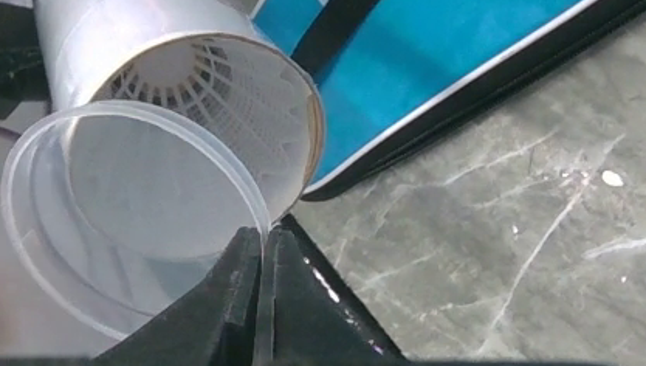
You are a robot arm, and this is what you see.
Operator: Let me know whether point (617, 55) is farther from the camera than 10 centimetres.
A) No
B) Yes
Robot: B
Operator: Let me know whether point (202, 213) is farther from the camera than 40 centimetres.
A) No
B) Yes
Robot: A
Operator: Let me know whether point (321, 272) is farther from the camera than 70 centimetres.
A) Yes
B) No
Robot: B
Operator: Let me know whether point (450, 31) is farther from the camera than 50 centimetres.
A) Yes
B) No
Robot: B
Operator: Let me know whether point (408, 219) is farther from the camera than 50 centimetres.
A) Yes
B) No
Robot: B
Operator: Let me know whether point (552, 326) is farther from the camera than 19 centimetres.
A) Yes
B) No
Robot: A
